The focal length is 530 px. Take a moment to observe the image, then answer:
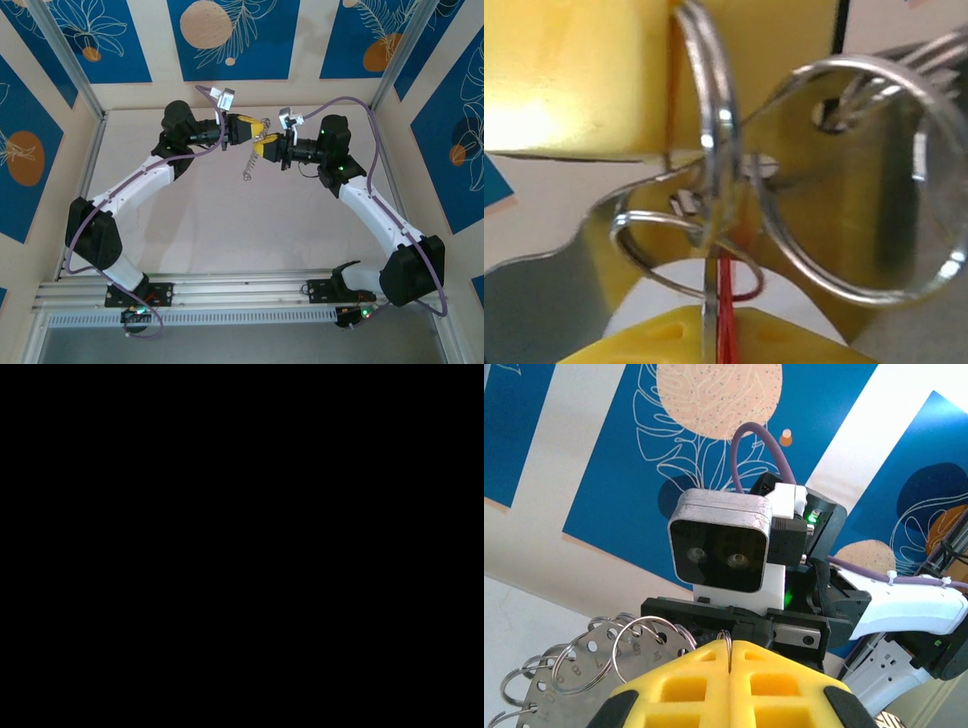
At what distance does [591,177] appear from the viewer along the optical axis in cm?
78.7

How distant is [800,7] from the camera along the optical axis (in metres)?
0.060

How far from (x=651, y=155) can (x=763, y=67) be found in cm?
1.5

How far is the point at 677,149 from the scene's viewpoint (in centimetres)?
5.0

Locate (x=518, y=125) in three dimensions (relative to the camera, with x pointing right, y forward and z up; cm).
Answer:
(-2.4, 6.0, 0.7)

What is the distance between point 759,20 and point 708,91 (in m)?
0.013

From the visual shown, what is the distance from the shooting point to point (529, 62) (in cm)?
5.6

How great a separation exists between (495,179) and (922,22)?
678mm

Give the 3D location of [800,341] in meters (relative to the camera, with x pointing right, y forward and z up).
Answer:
(0.011, 0.079, -0.023)

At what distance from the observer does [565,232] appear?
0.826 metres

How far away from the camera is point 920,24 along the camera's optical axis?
78.8cm

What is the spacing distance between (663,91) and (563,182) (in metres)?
0.770

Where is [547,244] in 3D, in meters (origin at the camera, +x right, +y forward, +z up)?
(-0.279, 0.828, -0.096)

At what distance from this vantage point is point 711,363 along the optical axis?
7.2cm

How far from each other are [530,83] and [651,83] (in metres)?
0.017

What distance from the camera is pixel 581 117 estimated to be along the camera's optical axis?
0.053 metres

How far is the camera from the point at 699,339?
3.16 inches
